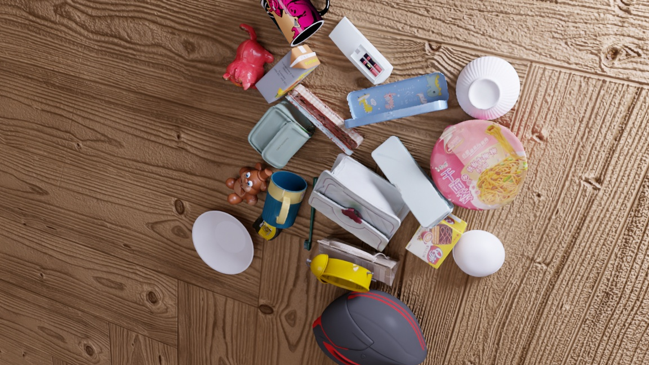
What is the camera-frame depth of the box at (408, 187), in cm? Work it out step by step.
Opposite edges: (379, 145), (440, 221)
Actual size across the view ≈ 19.8 cm
Apparent size = √((440 - 379)² + (221 - 145)²) = 97 px
Focal length ≈ 520 px
Depth = focal length × actual size / apparent size = 520 × 19.8 / 97 = 106.1 cm
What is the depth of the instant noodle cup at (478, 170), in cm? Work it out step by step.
Opposite edges: (430, 164), (527, 164)
Actual size across the view ≈ 18.8 cm
Apparent size = 527 - 430 = 97 px
Depth = focal length × actual size / apparent size = 520 × 18.8 / 97 = 100.8 cm
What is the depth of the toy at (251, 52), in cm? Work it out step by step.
Opposite edges: (252, 27), (233, 83)
Actual size across the view ≈ 12.3 cm
Apparent size = √((252 - 233)² + (83 - 27)²) = 59 px
Depth = focal length × actual size / apparent size = 520 × 12.3 / 59 = 108.4 cm
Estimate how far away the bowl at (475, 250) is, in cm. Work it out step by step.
Opposite edges: (452, 253), (505, 253)
Actual size across the view ≈ 11.2 cm
Apparent size = 505 - 452 = 53 px
Depth = focal length × actual size / apparent size = 520 × 11.2 / 53 = 109.9 cm
